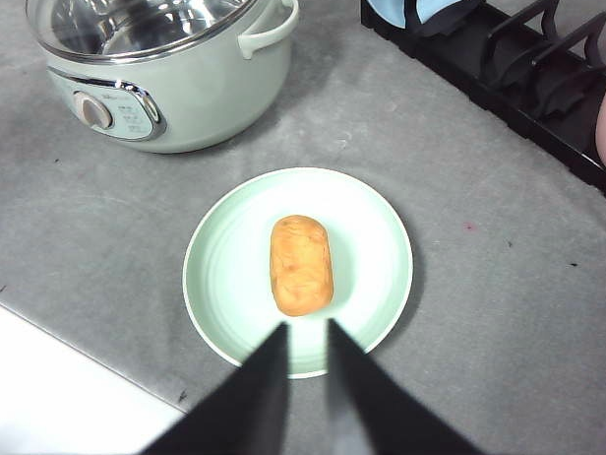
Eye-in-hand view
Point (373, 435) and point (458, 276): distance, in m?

Around 0.343 metres.

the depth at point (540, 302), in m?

Roughly 0.371 metres from the viewpoint.

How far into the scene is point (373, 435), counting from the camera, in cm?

That's 7.1 centimetres.

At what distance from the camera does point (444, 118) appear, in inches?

About 18.9 inches from the camera.

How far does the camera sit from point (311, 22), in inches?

Estimated at 23.0 inches.

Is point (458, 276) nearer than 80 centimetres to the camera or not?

yes

